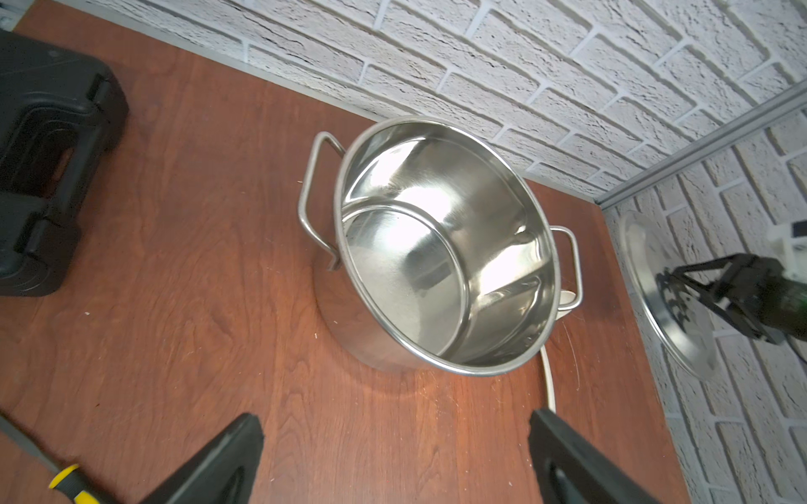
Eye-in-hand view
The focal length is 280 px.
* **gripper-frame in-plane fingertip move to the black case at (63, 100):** left by 31.0 centimeters, up by 9.3 centimeters
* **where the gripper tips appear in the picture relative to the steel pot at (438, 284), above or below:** below
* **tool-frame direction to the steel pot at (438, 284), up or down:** down
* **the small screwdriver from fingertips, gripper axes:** left by 25.9 centimeters, down by 15.9 centimeters, forward by 6.1 centimeters
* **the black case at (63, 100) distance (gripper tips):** 39.9 centimeters
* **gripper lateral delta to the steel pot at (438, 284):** right by 6.3 centimeters
